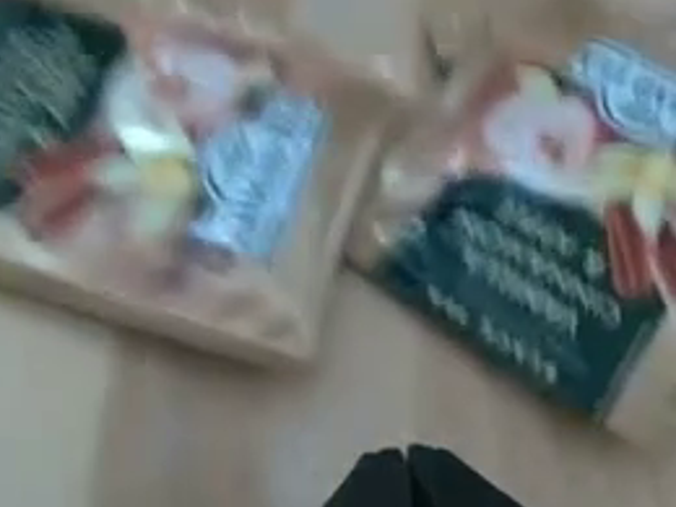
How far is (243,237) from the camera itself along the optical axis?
0.14 m

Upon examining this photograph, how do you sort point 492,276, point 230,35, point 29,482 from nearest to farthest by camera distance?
point 29,482 → point 492,276 → point 230,35

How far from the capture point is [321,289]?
5.28 inches

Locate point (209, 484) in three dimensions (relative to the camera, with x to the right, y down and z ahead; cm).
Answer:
(-1.8, 3.3, 11.6)

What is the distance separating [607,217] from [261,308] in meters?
0.06

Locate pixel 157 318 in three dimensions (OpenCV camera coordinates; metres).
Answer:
(-0.027, 0.010, 0.126)

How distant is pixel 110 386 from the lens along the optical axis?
12.1cm

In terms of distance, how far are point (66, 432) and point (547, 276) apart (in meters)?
0.08

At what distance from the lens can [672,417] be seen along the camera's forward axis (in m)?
0.13

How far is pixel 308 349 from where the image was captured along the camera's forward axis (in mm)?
128

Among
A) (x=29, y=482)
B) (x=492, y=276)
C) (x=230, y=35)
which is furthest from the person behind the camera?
(x=230, y=35)

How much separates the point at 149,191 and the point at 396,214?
4.0cm

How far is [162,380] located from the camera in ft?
0.40

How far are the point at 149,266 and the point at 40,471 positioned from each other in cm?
3.5

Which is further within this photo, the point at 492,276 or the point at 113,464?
the point at 492,276

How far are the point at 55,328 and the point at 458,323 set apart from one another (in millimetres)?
62

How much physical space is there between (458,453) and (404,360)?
0.055 ft

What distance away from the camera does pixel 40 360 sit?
121 millimetres

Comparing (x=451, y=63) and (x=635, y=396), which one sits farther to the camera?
(x=451, y=63)

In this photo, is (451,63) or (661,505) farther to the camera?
(451,63)

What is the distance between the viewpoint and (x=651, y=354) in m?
0.13

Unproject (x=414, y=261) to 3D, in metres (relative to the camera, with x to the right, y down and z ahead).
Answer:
(0.012, 0.001, 0.137)

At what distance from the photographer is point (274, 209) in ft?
0.46
